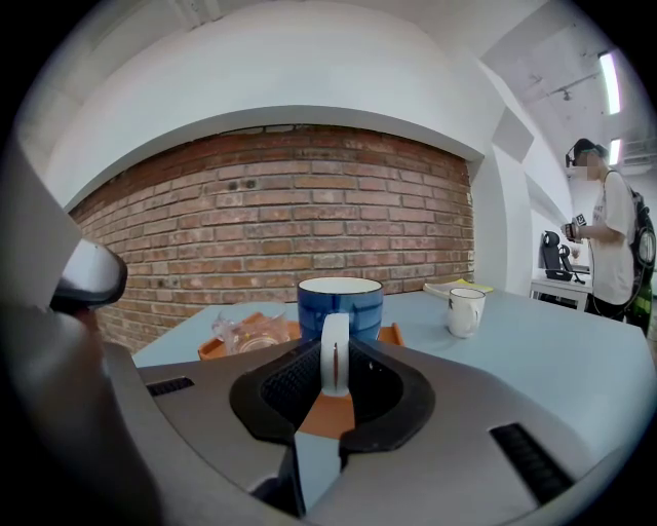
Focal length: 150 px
**The point at (336, 158) is how far from the point at (451, 327) in inches?**
25.2

**is the point at (295, 295) closer than 37 inches to the camera**
yes

**Depth of the point at (451, 327) from the viewer in inches?**
11.0

**Can you tell how far the point at (331, 146) is from the camera in inches?**
20.3

